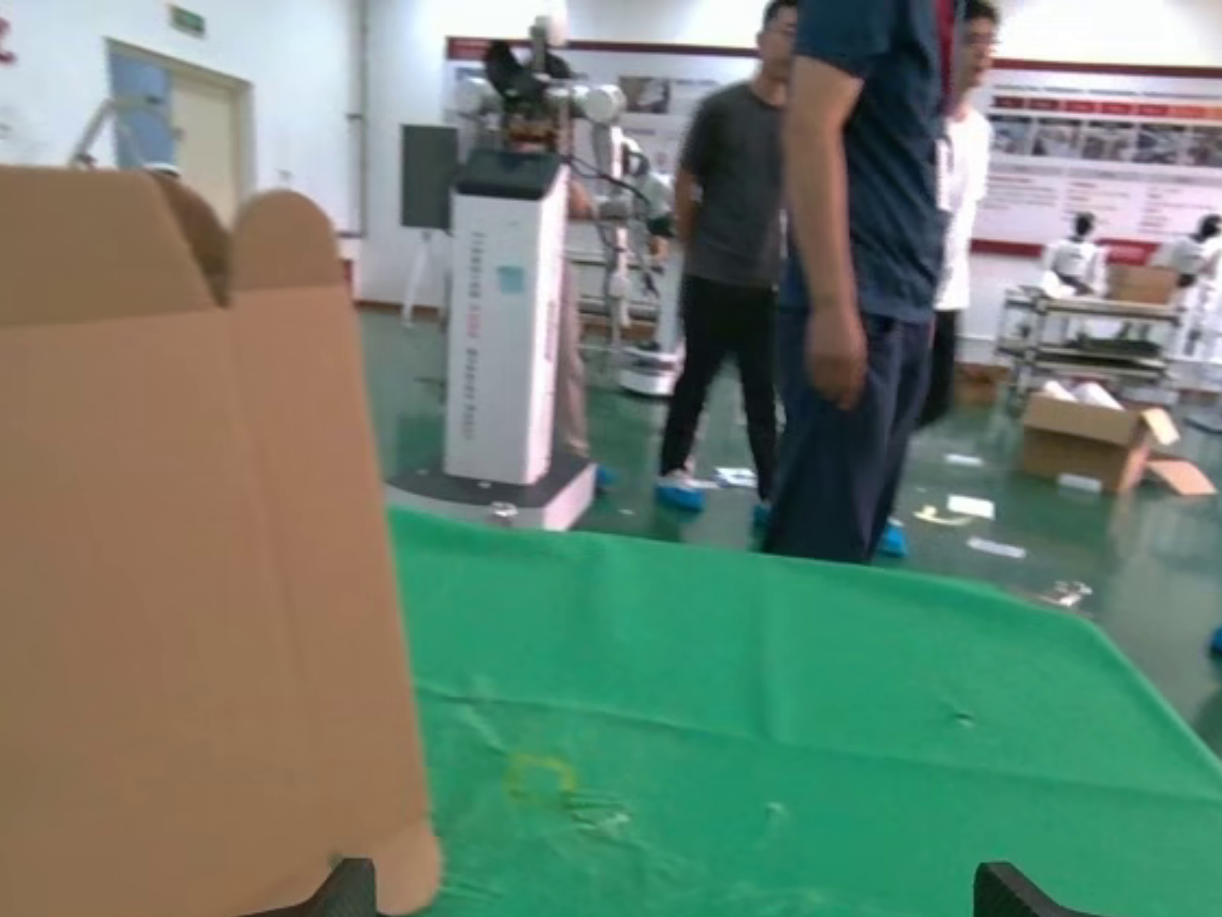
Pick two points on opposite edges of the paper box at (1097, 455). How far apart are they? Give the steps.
Physical size: about 33.6 cm
Opposite edges: (1094, 483), (1104, 407)
Size in the image = sqrt((1104 - 1094)^2 + (483 - 407)^2) = 77 px
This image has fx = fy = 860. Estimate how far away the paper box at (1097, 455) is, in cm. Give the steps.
Distance from the camera = focal length * physical size / size in the image = 860 * 33.6 / 77 = 375.3 cm
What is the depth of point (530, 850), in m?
0.414
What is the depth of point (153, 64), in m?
4.987
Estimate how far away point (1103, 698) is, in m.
0.608
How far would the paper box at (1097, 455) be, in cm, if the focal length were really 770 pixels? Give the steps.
Distance from the camera = focal length * physical size / size in the image = 770 * 33.6 / 77 = 336.0 cm
